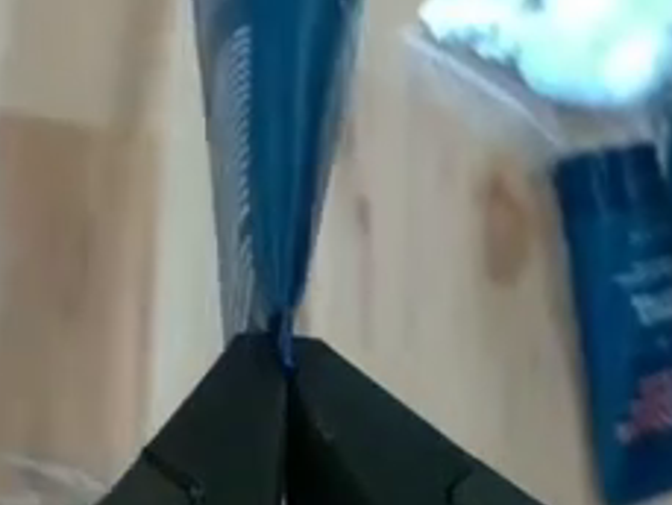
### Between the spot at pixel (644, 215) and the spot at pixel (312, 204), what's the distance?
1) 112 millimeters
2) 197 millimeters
2)

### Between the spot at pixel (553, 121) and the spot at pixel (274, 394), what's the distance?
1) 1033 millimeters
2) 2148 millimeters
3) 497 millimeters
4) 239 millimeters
4)

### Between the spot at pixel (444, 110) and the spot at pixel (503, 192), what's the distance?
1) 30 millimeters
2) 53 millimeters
1)

